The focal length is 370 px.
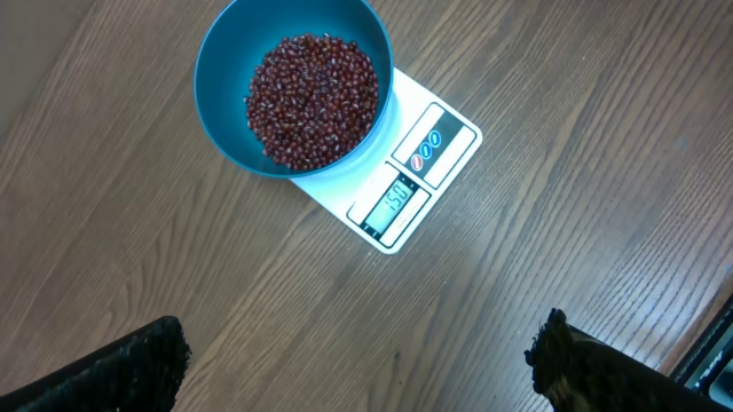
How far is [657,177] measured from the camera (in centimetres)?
34.6

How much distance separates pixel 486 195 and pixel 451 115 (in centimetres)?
8.6

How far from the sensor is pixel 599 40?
36.2 centimetres

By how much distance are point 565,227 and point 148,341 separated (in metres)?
0.362

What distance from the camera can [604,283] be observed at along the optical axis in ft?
1.136

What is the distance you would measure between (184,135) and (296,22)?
0.605ft

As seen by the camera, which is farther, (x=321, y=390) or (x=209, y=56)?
(x=321, y=390)

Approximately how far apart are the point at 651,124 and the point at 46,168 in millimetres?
667

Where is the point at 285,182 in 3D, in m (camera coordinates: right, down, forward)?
(-0.089, -0.026, 0.400)

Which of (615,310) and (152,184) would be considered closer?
(615,310)

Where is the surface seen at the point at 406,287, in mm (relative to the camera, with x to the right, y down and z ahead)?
(37, 81, 373)

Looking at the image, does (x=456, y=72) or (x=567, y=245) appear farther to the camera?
(x=456, y=72)

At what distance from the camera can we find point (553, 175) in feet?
1.180

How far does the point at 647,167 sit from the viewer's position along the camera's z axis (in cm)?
34.8

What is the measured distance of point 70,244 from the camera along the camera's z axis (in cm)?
43.4

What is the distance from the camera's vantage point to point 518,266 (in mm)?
358

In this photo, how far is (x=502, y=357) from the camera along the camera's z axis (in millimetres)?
355
